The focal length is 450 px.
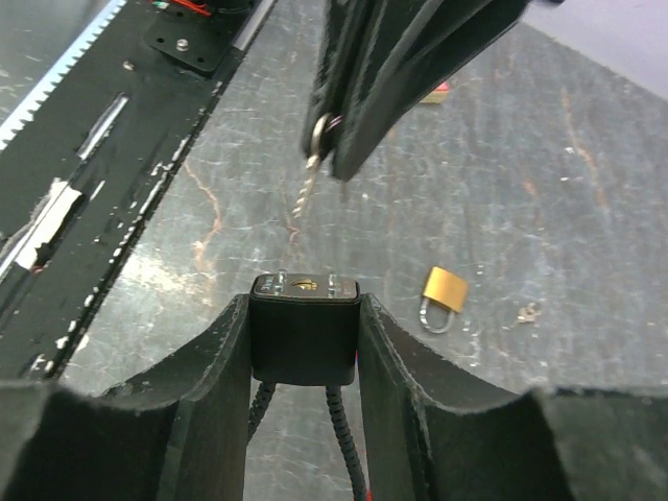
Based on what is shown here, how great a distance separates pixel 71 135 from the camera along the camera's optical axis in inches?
13.85

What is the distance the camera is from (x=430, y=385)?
0.077 metres

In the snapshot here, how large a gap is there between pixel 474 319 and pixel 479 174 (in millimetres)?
162

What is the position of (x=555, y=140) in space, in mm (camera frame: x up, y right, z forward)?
(131, 264, 549)

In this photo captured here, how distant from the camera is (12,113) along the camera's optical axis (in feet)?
1.127

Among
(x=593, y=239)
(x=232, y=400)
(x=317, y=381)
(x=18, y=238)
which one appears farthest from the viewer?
(x=593, y=239)

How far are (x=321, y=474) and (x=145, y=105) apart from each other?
33.3 centimetres

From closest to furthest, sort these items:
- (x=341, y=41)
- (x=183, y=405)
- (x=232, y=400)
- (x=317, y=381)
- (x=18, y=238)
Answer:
(x=183, y=405) → (x=232, y=400) → (x=341, y=41) → (x=317, y=381) → (x=18, y=238)

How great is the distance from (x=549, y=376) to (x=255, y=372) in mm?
367

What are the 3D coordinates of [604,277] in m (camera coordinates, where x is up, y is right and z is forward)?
(-0.028, 0.287, 0.491)

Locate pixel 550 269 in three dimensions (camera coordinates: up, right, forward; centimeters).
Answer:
(-2.0, 22.0, 47.0)

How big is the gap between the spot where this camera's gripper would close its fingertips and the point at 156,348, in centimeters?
21.5

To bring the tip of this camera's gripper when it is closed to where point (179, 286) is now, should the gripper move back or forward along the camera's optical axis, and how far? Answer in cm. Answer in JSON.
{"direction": "forward", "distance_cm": 19.1}

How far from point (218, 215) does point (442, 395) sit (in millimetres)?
325

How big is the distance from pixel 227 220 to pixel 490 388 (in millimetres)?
322

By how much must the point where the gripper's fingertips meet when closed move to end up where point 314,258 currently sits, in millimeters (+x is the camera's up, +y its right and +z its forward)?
(11, -8, 238)

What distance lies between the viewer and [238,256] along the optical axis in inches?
14.39

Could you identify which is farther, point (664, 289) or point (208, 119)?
point (664, 289)

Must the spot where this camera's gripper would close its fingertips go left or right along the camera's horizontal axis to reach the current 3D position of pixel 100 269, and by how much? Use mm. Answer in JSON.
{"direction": "left", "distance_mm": 164}

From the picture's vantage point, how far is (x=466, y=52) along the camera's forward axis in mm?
145

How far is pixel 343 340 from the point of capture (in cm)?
13.5

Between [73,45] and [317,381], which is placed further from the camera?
[73,45]

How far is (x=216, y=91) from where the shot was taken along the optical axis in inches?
16.41

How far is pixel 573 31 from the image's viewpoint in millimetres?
689

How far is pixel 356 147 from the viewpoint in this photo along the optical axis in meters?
0.138

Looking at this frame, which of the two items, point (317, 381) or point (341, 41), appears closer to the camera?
point (341, 41)

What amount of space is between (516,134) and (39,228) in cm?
49.1
